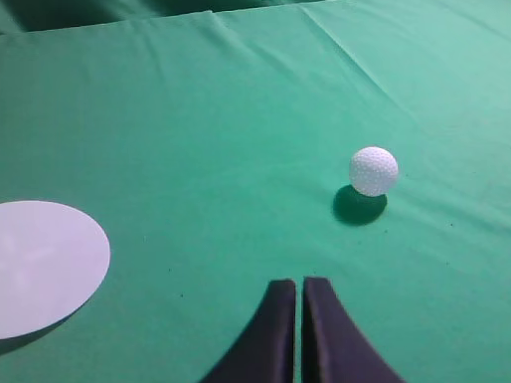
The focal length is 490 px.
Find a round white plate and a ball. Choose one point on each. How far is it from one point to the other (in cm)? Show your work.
Round white plate: pixel (42, 253), depth ~ 33.6 cm
Ball: pixel (374, 174), depth ~ 37.6 cm
Offset across the image ~ 24.0 cm
Depth offset = 37.6 - 33.6 = 4.0 cm
Total distance = sqrt(offset across the image**2 + depth offset**2) = sqrt(24.0**2 + 4.0**2) = 24.3 cm
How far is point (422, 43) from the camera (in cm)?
62.9
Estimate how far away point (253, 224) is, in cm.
37.3
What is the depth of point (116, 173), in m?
0.414
